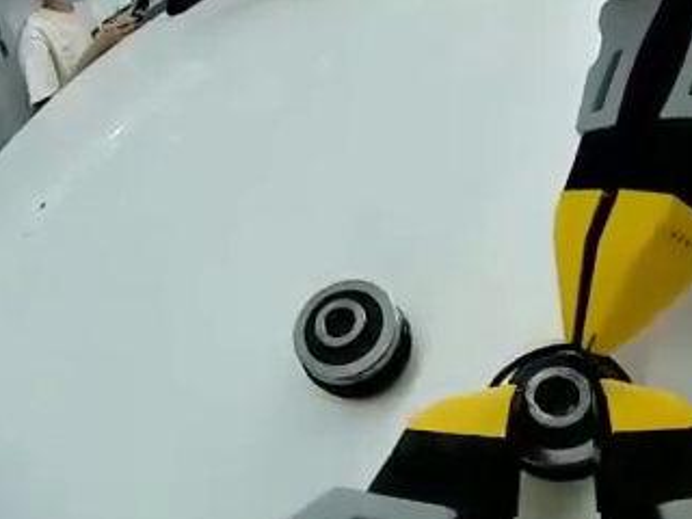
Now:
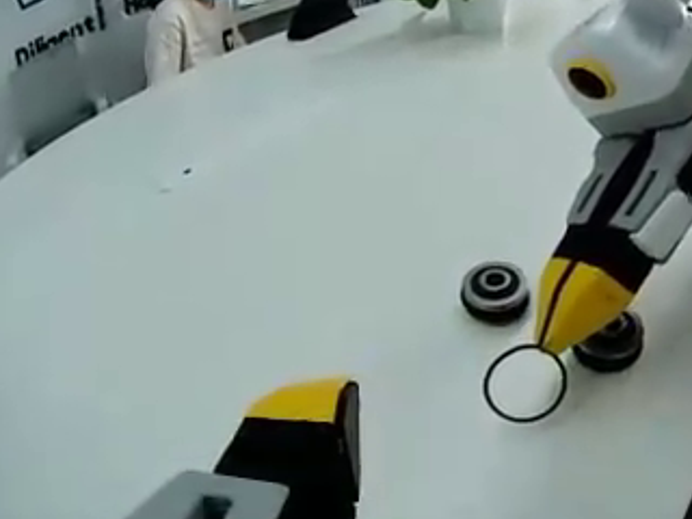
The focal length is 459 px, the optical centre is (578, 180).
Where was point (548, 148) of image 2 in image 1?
[441, 69]
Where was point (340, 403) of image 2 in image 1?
on the gripper
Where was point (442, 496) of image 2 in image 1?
out of view
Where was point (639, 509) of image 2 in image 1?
out of view
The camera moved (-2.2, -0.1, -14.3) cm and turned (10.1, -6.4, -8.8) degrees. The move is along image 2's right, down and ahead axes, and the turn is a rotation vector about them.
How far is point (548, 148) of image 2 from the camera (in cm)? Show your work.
Same point in image 1: (441, 69)
Lens distortion: too large to triangulate
Depth by eye ~ 47.6 cm
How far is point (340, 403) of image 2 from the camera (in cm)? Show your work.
Same point in image 1: it moves with the camera, so can't triangulate
Depth by eye ~ 8.8 cm
